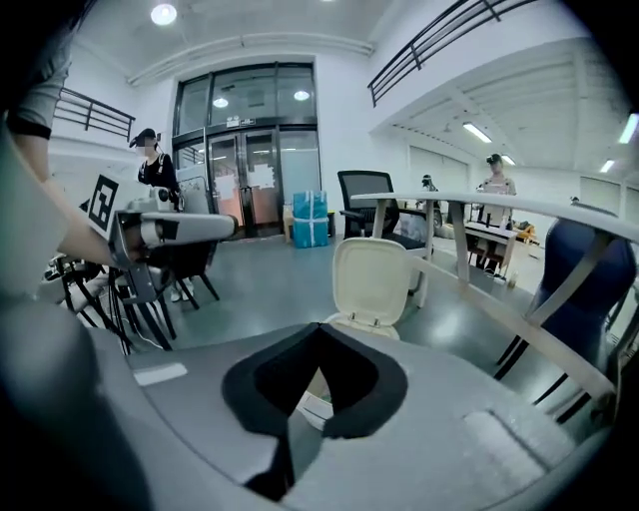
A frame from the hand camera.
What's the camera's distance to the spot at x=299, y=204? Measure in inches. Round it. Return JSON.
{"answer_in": 88}
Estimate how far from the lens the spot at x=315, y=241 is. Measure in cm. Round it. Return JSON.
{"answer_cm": 248}
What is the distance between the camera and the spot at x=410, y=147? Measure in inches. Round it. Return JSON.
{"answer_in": 125}
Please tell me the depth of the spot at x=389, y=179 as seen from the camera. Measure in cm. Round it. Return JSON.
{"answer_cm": 118}
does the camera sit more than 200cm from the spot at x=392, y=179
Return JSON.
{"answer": true}
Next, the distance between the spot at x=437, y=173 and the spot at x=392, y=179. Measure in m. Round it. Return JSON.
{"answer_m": 1.85}
